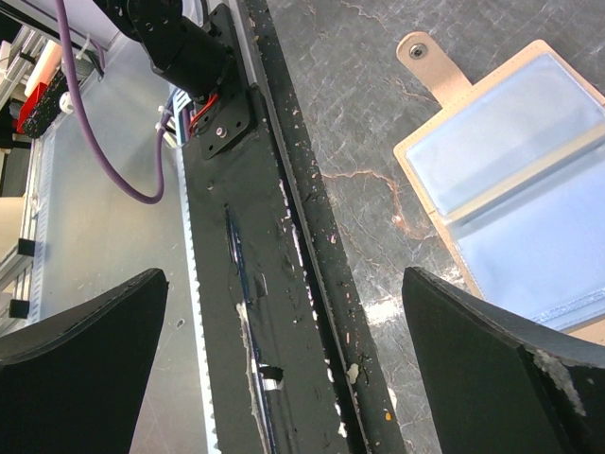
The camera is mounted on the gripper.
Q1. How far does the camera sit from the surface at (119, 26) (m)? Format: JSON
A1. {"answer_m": 0.338}

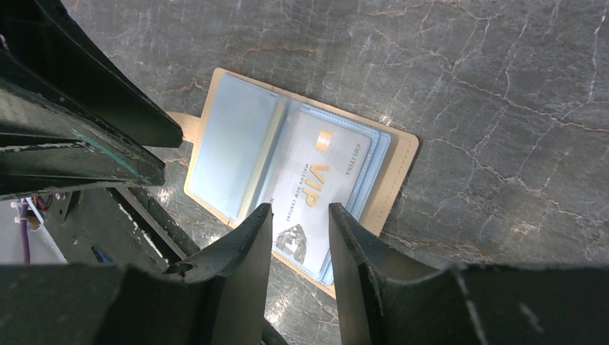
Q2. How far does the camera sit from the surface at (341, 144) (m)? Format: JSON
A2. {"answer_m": 0.176}

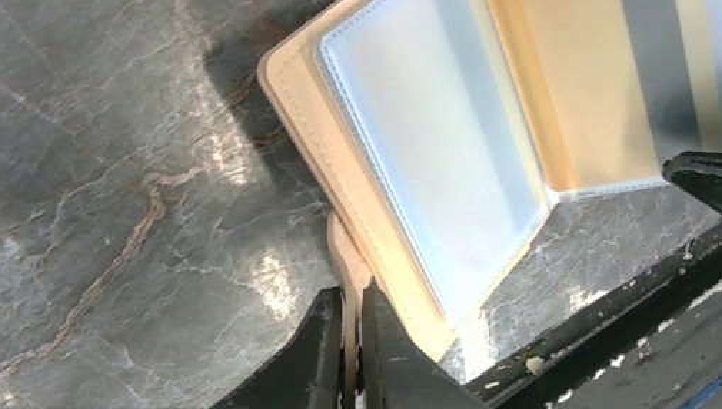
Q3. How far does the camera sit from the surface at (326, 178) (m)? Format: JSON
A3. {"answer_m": 0.159}

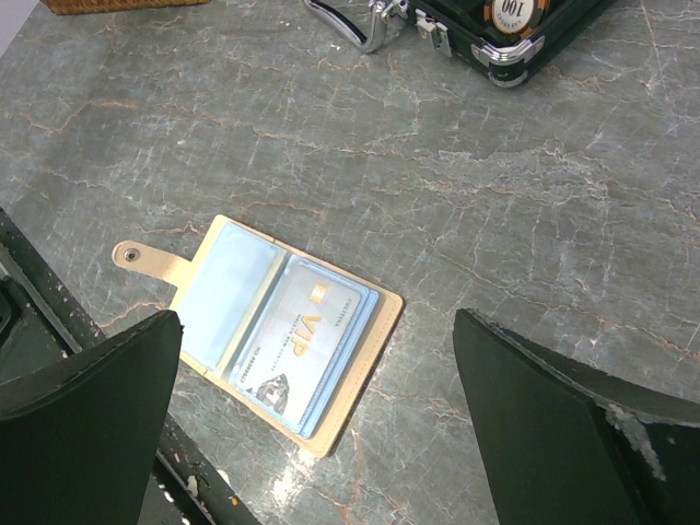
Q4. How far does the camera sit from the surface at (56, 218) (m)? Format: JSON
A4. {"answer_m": 0.427}

